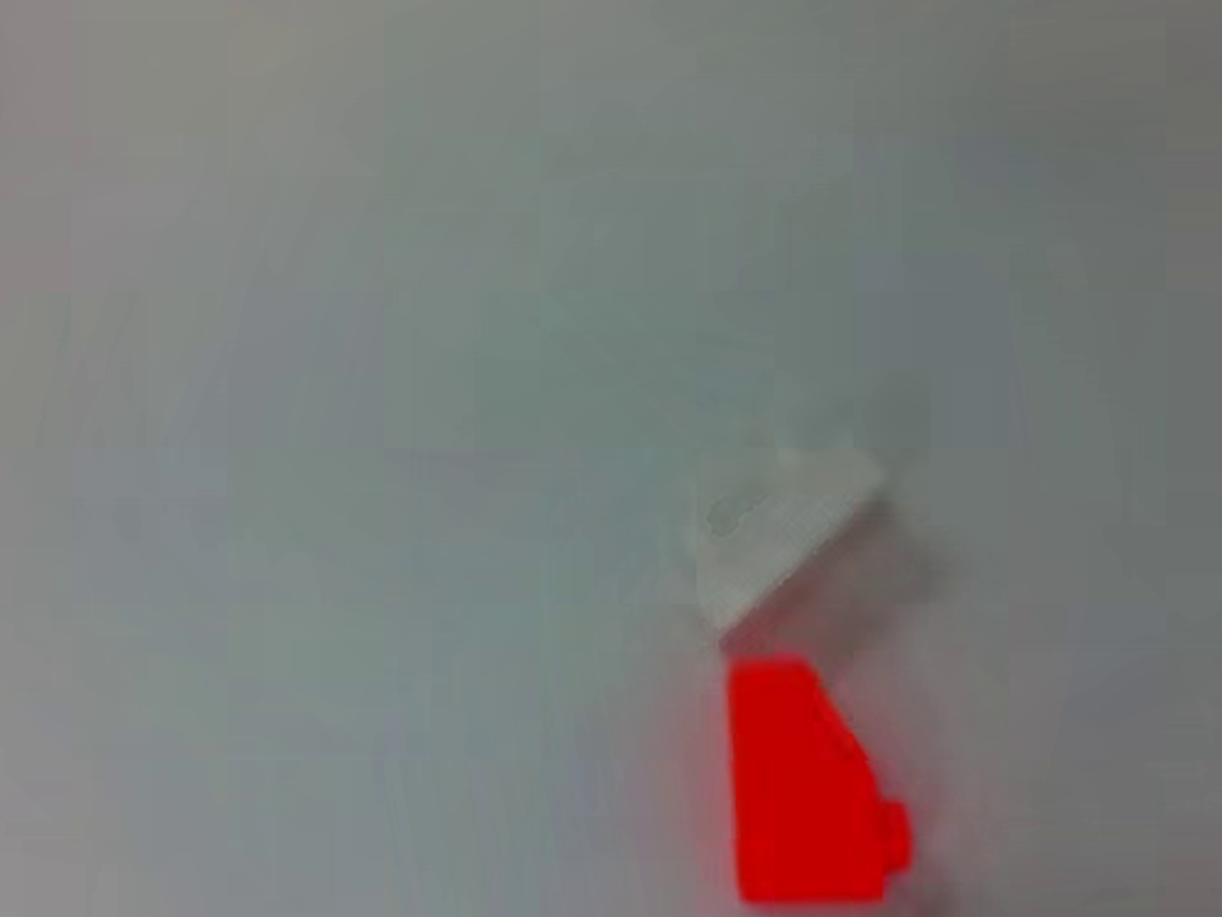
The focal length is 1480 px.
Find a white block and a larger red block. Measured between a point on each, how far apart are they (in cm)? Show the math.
White block: pixel (783, 529), depth ≈ 21.1 cm
Larger red block: pixel (807, 788), depth ≈ 20.5 cm
Gap across the image ≈ 3.6 cm
Depth gap = 21.1 - 20.5 = 0.6 cm
Distance = √(gap across the image² + depth gap²) = √(3.6² + 0.6²) = 3.6 cm
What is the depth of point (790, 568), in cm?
21.1
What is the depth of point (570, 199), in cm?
22.1
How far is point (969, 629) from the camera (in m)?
0.209
